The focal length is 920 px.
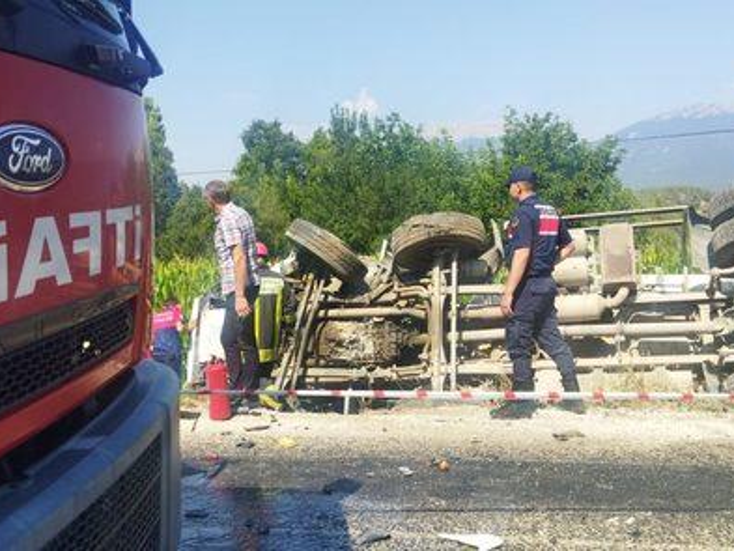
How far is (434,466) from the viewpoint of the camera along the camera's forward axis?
16.6ft

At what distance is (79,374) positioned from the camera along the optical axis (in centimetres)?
199

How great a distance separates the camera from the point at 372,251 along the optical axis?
30.4m

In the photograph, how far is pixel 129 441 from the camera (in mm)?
2078

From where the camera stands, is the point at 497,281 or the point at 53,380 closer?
the point at 53,380

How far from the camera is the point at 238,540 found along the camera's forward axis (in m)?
3.92

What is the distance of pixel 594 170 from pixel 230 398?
118ft

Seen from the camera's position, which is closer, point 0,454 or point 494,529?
point 0,454

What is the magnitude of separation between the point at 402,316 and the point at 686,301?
2.16 metres

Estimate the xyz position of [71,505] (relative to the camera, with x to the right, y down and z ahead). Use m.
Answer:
(-0.57, 0.44, 1.74)

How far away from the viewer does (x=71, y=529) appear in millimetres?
1792

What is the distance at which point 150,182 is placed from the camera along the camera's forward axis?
2.34m

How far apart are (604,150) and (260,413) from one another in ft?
131

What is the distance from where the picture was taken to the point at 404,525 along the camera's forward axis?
4.10 metres

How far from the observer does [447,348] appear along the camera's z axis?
277 inches

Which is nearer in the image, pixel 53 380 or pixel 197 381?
pixel 53 380

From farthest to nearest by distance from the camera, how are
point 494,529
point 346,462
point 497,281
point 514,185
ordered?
point 497,281 > point 514,185 > point 346,462 > point 494,529

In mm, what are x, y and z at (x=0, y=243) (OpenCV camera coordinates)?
(-632, -55, 1552)

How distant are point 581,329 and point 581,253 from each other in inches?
29.7

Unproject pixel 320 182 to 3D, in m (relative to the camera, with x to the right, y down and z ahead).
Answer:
(-1.70, -3.38, 33.21)

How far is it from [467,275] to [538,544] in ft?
11.8

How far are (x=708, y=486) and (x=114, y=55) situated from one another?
3747 millimetres

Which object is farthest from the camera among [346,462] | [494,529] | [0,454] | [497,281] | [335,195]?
[335,195]
